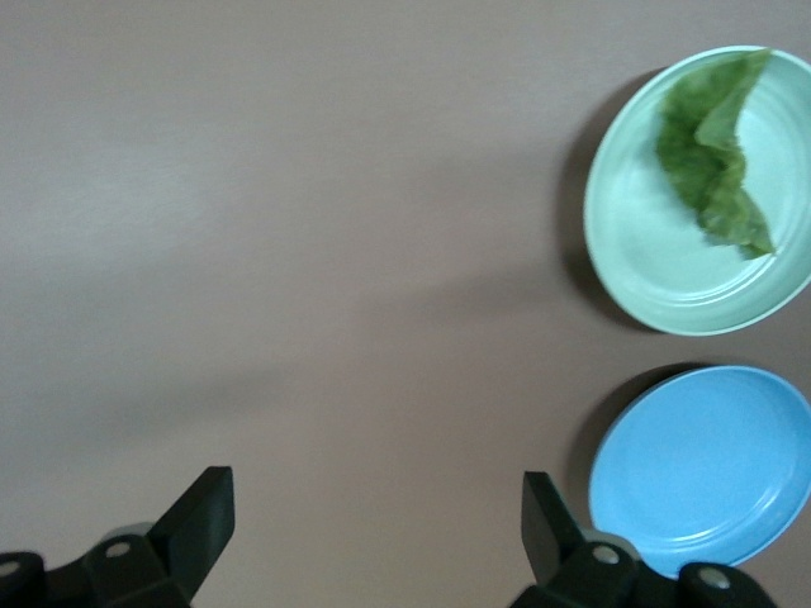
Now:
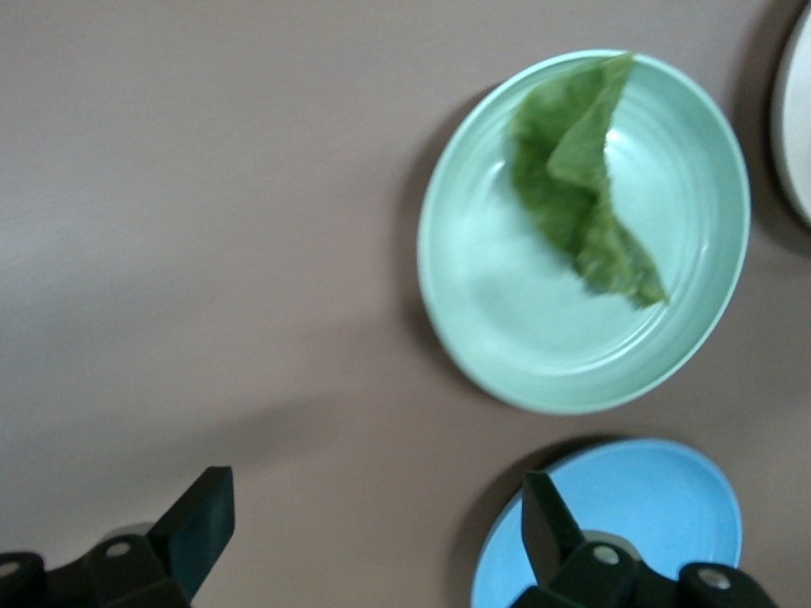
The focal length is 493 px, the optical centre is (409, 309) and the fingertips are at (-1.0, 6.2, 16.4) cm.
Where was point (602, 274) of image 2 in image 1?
[722, 226]
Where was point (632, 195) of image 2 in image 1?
[753, 165]
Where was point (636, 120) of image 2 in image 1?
[765, 104]
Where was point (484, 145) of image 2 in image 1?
[638, 119]
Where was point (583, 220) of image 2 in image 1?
[710, 182]
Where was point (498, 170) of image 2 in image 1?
[645, 139]
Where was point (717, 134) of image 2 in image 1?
out of view
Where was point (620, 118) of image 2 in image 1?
[752, 101]
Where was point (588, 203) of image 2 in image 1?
[716, 169]
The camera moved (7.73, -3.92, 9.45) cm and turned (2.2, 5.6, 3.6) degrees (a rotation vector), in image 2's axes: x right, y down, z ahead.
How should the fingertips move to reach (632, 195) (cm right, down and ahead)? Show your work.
Match in image 1: (753, 165)
Lens distortion: too large to triangulate
Depth ≈ 29.0 cm
Right of the camera ≈ 13.3 cm
Down from the camera ≈ -6.8 cm
From the fingertips = (right, down, depth) - fingertips = (13.3, -6.8, 29.0) - (-1.0, 6.2, 16.4) = (14.3, -13.0, 12.6) cm
Between the fingers? no
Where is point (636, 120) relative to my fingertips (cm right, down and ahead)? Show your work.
Match in image 1: (765, 104)
Lens distortion: small
With the camera's turn undone = (765, 104) rotated by (-2.2, -5.6, -3.6) degrees = (680, 119)
Parallax in x = 680 - 636 = 44 px
Pixels from centre = 680 - 409 = 271 px
Depth = (focal length · move right - pixels from centre · move ahead) / parallax = (493 · 7.73 - 271 · 9.45) / 44 = (3810.89 - 2560.95) / 44 = 1249.94 / 44 = 28.4 cm
Right of the camera ≈ 13.2 cm
Down from the camera ≈ -11.0 cm
From the fingertips = (right, down, depth) - fingertips = (13.2, -11.0, 28.4) - (-1.0, 6.2, 16.4) = (14.2, -17.2, 12.0) cm
Between the fingers? no
